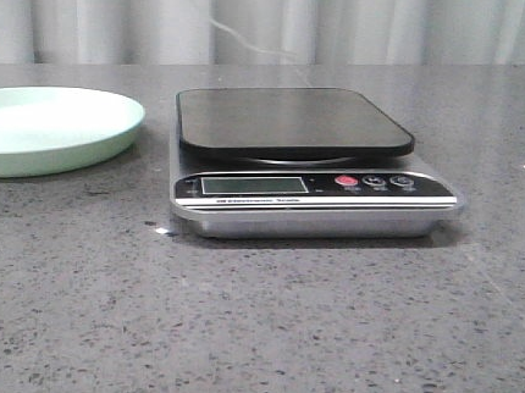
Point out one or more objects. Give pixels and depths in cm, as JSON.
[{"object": "black silver kitchen scale", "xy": [276, 177], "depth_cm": 32.6}]
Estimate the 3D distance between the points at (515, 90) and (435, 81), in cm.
10.1
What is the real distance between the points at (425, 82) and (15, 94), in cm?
57.7
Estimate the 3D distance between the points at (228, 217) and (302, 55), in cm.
53.4
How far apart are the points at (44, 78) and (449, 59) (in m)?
0.557
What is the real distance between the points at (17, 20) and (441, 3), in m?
0.554
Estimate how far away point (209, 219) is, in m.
0.286
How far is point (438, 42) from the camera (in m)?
0.813
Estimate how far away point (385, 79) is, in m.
0.771
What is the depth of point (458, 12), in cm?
80.3
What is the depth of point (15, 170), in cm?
37.3
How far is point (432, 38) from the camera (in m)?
0.811
